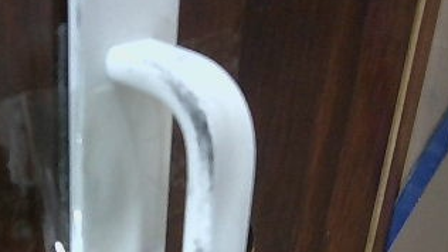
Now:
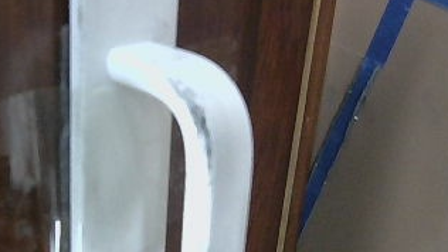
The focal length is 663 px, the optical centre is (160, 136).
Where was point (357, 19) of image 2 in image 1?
out of view
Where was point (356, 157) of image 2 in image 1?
out of view
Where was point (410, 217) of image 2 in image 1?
out of view
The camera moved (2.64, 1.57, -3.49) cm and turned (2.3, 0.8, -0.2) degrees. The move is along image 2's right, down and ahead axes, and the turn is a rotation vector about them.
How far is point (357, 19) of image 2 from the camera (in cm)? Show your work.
Same point in image 1: out of view, so can't triangulate
Estimated depth ≈ 27.9 cm
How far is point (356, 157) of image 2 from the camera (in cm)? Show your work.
Same point in image 1: out of view, so can't triangulate
Estimated depth ≈ 29.4 cm
